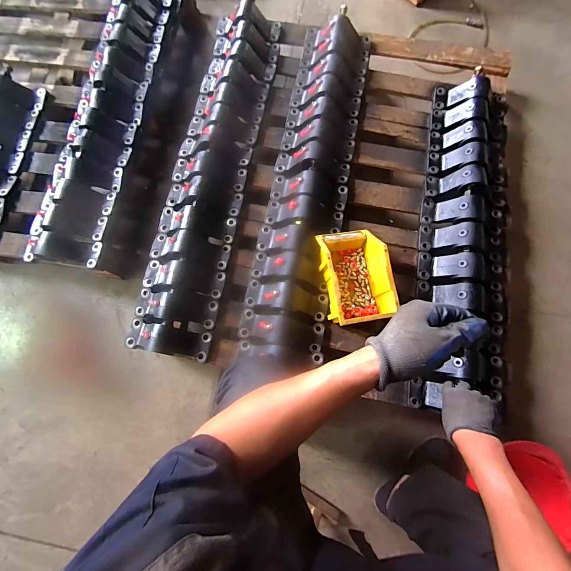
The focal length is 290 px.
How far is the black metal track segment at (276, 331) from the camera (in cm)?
72.7
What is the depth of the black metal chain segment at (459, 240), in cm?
77.4
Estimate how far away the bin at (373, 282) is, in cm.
73.9
